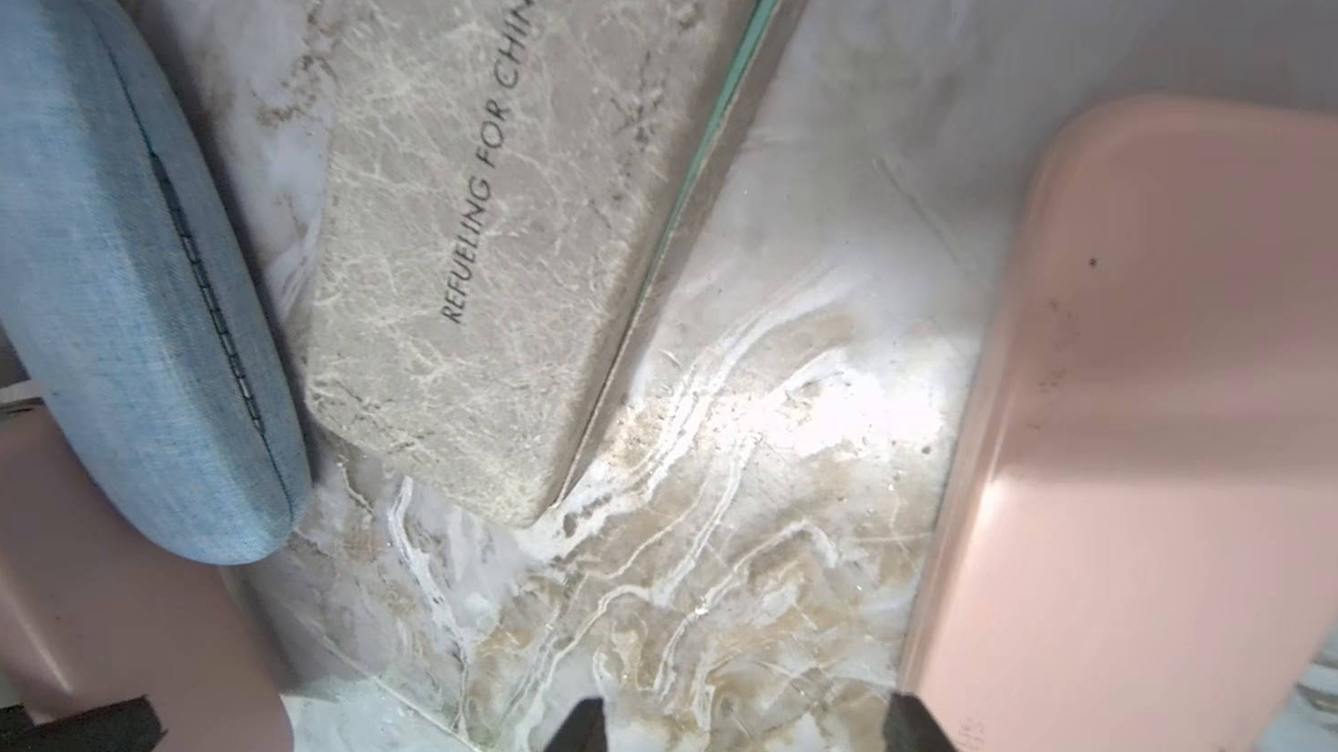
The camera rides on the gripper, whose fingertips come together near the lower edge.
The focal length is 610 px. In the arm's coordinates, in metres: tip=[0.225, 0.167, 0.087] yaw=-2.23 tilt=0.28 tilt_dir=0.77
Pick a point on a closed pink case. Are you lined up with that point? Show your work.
Closed pink case: pixel (1211, 454)
Where the gripper would land: (833, 471)
Error right in the picture ≈ 0.068 m
Error up in the picture ≈ 0.033 m
Picture right, in the arm's axes = (cos(yaw), sin(yaw)) = (cos(-2.23), sin(-2.23)) = (-0.612, -0.790)
Picture up, in the arm's axes = (-sin(yaw), cos(yaw)) = (0.790, -0.612)
Move = error right × picture right + error up × picture up = 0.068 × (-0.612, -0.790) + 0.033 × (0.790, -0.612) = (-0.016, -0.074) m
New position = tip + move = (0.225, 0.167) + (-0.016, -0.074) = (0.209, 0.093) m
Distance to move = √((-0.016)² + (-0.074)²) = 0.076 m
Lined up (within 0.02 m)? 0.076 ≥ 0.02, so no
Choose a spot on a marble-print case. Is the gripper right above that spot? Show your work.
Marble-print case: pixel (504, 175)
Where the gripper would land: (833, 471)
Error right in the picture ≈ -0.060 m
Error up in the picture ≈ 0.072 m
Picture right, in the arm's axes = (cos(yaw), sin(yaw)) = (cos(-2.23), sin(-2.23)) = (-0.612, -0.790)
Picture up, in the arm's axes = (-sin(yaw), cos(yaw)) = (0.790, -0.612)
Move = error right × picture right + error up × picture up = -0.060 × (-0.612, -0.790) + 0.072 × (0.790, -0.612) = (0.094, 0.003) m
New position = tip + move = (0.225, 0.167) + (0.094, 0.003) = (0.319, 0.170) m
Distance to move = √(0.094² + 0.003²) = 0.094 m
Lined up (within 0.02 m)? 0.094 ≥ 0.02, so no
